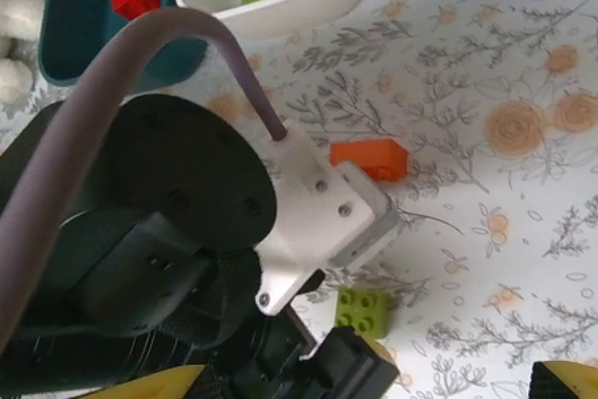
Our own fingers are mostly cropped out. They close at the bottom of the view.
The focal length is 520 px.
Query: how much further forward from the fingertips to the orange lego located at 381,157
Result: 0.257 m
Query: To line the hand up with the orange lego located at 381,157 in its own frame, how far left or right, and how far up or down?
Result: 0.009 m right, 0.056 m down
